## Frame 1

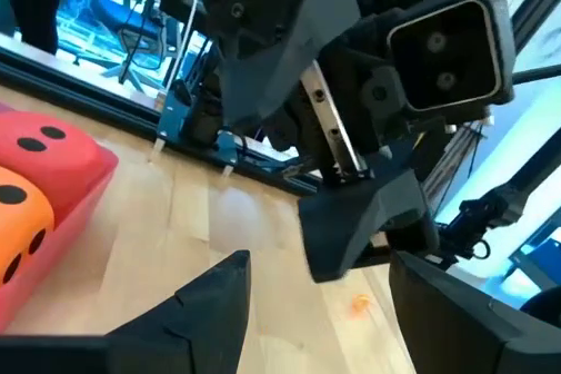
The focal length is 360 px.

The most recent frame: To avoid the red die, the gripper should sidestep right.
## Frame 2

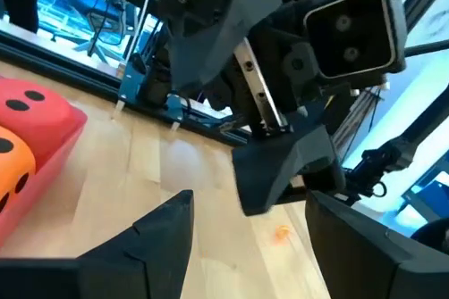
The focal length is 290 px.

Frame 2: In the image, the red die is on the left.
